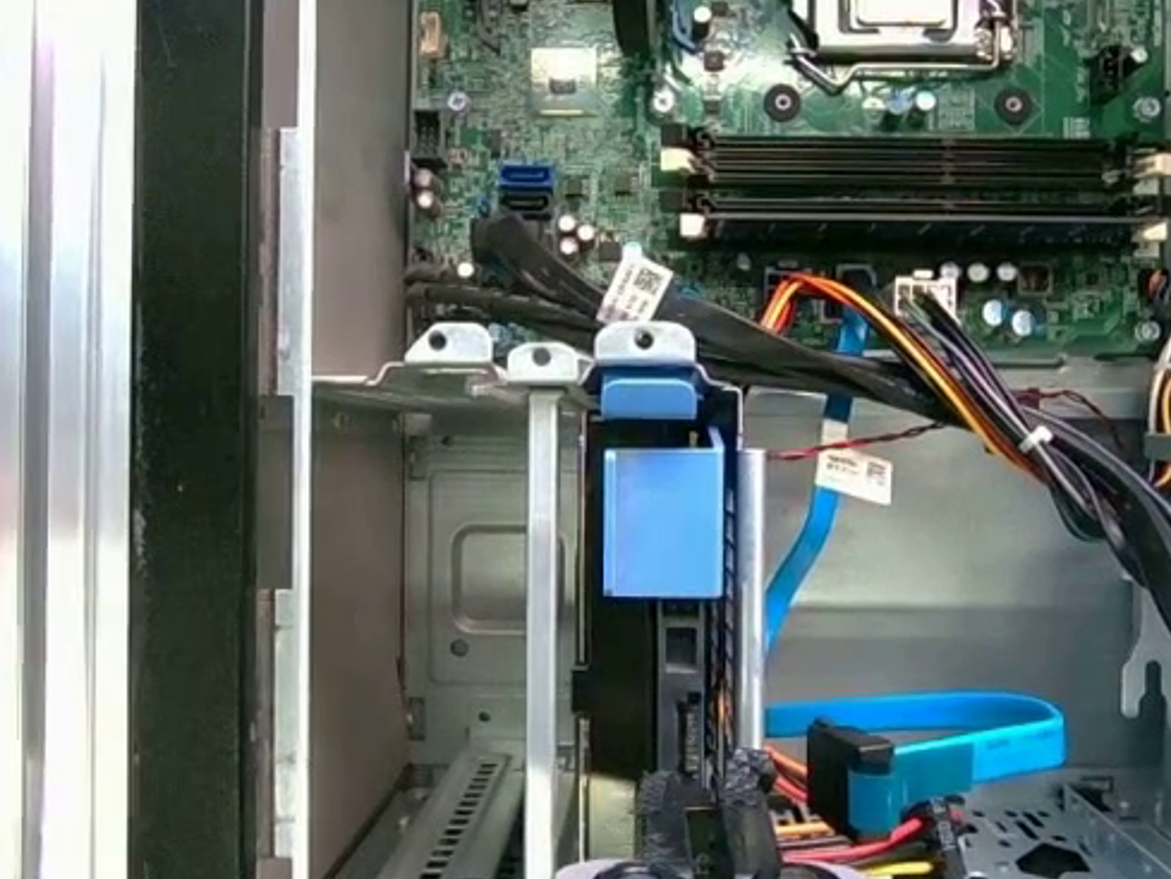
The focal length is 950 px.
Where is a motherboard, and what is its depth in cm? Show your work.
Location: (745, 73)
Opposite edges: (415, 108), (1162, 108)
Span in the image = 1162 - 415 = 747 px
Real span ~ 24.1 cm
Distance from the camera = focal length * real span / span in the image = 950 * 24.1 / 747 = 30.6 cm
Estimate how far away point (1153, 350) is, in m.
0.306
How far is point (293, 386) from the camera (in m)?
0.156
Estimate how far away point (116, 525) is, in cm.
32.6
